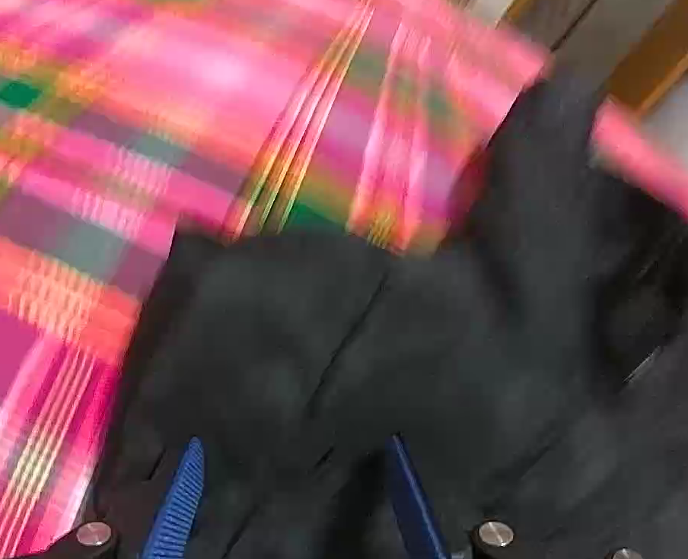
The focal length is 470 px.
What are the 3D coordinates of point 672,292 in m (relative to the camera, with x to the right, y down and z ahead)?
(0.255, 0.003, 0.298)

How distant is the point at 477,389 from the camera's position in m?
0.178

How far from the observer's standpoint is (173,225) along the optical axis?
0.678ft

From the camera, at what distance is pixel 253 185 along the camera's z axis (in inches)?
9.61

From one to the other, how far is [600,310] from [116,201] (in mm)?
270

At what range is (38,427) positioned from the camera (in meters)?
0.132

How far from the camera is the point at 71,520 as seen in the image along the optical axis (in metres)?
0.121

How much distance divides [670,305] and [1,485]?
397 mm

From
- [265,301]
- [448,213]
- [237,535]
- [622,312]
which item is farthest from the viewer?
[448,213]

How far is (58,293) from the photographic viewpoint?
162 millimetres

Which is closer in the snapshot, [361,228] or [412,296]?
[412,296]

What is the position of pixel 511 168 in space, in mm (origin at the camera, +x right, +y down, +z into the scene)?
(101, -67, 264)

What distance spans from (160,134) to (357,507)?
210 millimetres

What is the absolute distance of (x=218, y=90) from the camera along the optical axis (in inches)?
11.02

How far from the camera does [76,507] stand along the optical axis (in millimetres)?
124

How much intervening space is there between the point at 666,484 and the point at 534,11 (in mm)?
2841

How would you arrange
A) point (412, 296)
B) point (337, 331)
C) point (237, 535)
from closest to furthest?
point (237, 535)
point (337, 331)
point (412, 296)

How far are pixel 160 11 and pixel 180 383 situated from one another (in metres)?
0.332

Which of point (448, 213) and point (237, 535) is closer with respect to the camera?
point (237, 535)

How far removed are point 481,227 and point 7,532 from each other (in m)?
0.257

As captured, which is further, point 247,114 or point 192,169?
point 247,114

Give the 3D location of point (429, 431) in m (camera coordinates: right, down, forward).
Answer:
(0.031, 0.054, 0.160)

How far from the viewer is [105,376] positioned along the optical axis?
0.155 meters
